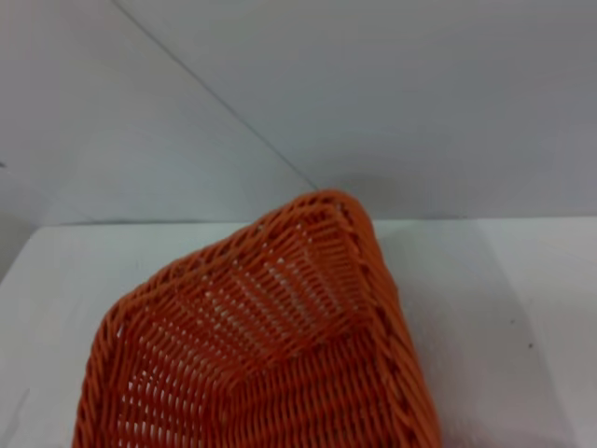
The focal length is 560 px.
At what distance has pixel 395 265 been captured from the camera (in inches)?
14.60

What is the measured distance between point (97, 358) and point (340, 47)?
224 mm

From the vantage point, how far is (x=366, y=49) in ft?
0.827

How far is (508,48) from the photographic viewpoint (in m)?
0.227

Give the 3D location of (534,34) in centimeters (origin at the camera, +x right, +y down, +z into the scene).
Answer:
(8.8, -7.3, 21.7)

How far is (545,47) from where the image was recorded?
221 mm

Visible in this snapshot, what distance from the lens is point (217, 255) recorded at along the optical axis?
313 millimetres

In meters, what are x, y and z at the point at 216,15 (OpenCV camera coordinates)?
(-0.041, -0.098, 0.266)

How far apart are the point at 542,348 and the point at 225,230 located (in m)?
0.290

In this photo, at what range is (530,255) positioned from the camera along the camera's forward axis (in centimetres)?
31.9

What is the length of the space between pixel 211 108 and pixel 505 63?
0.571 feet

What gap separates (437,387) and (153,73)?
0.778ft

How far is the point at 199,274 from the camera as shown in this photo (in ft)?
1.055

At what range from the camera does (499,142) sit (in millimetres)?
281

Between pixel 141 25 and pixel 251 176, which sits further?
pixel 251 176

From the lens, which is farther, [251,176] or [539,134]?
[251,176]

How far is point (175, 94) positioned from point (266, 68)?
7.8 cm

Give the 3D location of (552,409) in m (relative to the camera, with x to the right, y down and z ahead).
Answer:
(0.116, 0.086, 0.268)

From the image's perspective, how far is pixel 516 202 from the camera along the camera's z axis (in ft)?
1.060

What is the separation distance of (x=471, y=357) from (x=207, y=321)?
0.515 ft
